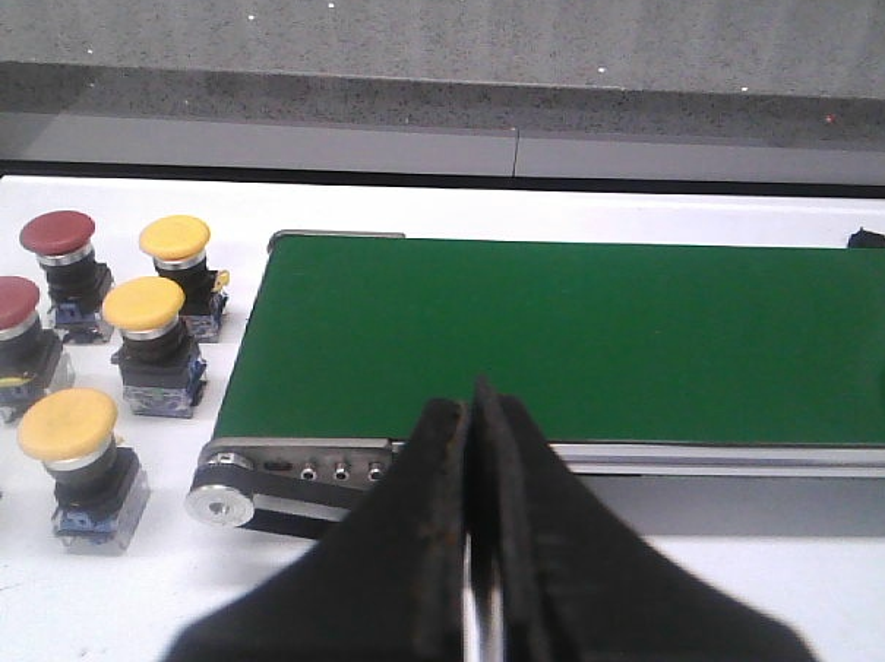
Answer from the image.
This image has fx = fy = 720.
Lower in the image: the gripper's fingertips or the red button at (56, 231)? the gripper's fingertips
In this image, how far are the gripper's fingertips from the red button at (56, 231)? 37.6 cm
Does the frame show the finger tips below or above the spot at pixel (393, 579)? above
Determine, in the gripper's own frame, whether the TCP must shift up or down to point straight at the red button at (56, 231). down
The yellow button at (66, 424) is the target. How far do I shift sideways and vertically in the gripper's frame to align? left: 16.8 cm; down: 9.3 cm
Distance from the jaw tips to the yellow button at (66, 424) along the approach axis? 17.2 cm
